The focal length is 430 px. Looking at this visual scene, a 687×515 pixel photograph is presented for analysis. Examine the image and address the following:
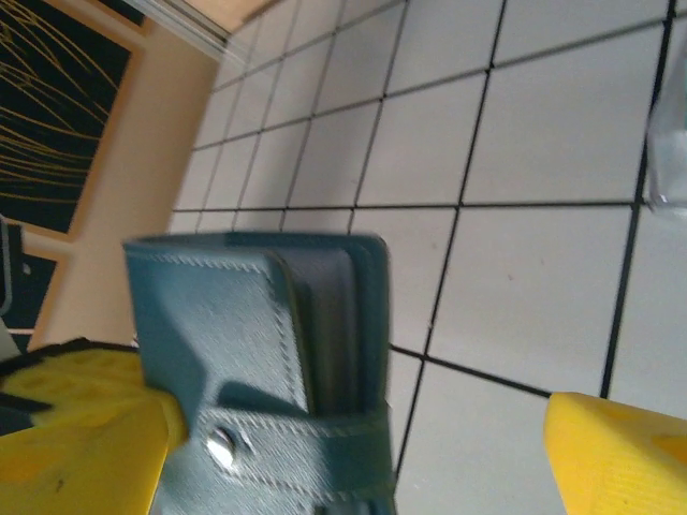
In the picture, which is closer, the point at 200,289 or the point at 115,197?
the point at 200,289

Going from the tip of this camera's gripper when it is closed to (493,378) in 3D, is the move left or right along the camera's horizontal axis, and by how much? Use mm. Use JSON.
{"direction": "right", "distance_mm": 80}

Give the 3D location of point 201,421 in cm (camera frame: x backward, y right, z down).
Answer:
(-11.4, -3.9, 4.3)

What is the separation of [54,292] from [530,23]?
68.9 centimetres

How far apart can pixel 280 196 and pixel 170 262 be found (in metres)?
0.336

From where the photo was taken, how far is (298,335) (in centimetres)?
9.3

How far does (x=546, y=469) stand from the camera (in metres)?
0.200

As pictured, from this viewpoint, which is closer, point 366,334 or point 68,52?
point 366,334

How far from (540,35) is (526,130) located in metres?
0.066

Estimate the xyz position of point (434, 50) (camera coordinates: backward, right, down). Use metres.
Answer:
(-0.333, 0.072, -0.167)

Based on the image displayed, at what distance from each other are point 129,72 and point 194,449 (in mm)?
719

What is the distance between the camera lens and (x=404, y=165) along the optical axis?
12.69 inches

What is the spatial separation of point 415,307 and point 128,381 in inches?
7.27

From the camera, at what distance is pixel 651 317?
0.614 ft

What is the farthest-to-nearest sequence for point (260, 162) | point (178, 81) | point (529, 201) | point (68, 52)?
point (178, 81), point (68, 52), point (260, 162), point (529, 201)

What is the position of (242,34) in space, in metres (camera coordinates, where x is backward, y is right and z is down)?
(-0.646, -0.155, -0.349)

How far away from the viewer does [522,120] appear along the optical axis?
260mm

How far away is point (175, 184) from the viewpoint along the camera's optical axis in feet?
2.370

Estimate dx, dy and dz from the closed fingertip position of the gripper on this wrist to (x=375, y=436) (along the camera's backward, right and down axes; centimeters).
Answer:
(-0.6, 0.5, 0.6)

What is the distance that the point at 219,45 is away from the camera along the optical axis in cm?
74.2

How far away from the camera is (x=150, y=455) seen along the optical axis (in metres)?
0.087

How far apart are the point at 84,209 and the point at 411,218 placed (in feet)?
1.853

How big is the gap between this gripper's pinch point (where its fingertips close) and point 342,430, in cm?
0.5

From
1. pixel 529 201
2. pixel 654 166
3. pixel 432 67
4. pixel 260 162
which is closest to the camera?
pixel 654 166

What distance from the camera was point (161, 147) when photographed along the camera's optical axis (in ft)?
2.324

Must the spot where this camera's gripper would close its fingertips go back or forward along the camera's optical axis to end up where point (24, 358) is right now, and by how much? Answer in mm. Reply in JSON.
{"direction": "forward", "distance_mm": 62}
